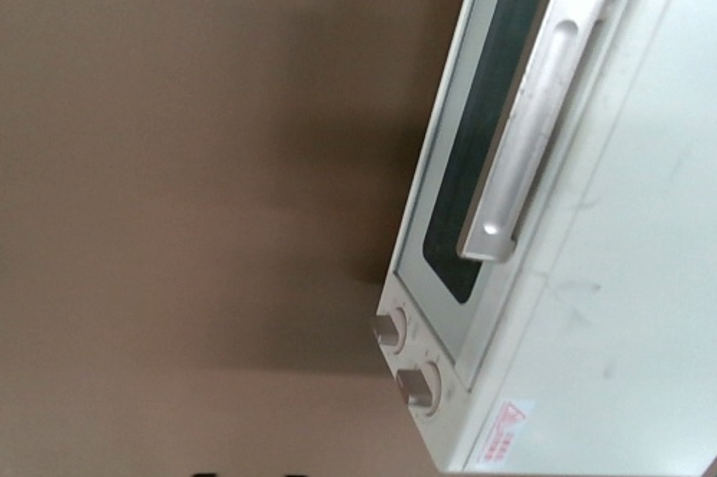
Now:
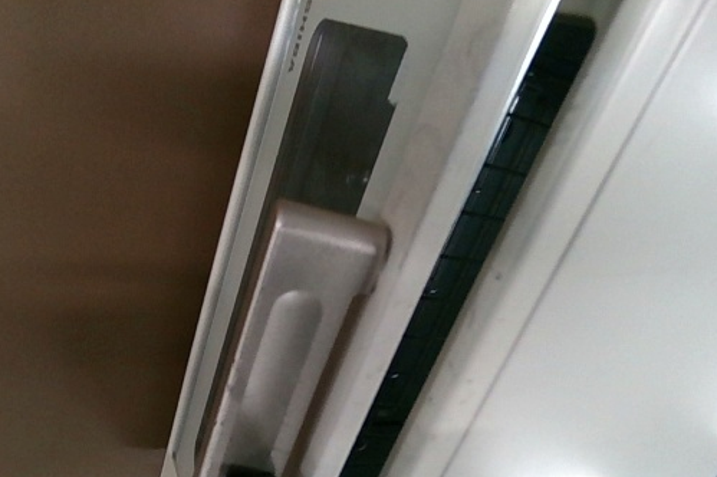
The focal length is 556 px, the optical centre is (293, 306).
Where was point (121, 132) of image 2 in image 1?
[372, 18]
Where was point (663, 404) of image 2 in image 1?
out of view
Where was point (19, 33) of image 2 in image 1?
out of view
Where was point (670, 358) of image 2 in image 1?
out of view
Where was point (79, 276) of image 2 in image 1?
[336, 129]
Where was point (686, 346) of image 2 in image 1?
out of view
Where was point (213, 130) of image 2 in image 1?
[433, 14]
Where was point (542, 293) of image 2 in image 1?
out of view
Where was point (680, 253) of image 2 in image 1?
out of view
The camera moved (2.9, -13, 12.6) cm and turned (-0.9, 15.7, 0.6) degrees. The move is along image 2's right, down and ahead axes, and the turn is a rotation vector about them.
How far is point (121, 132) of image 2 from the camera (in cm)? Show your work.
Match in image 1: (372, 18)
Lens distortion: small
Without the rotation = (372, 18) rotated by (0.9, -15.7, -0.6) degrees = (216, 7)
Shift in y = 7 - 132 = -125 px
Pixels from centre = 7 - 306 = -299 px
Depth = (focal length · move down - pixels from centre · move ahead) / shift = (556 · (-13) - (-299) · 12.6) / (-125) = (-7228 - (-3767.4)) / (-125) = -3460.6 / (-125) = 27.7 cm
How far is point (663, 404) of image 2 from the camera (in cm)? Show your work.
Match in image 1: out of view, so can't triangulate
Estimated depth ≈ 18.0 cm
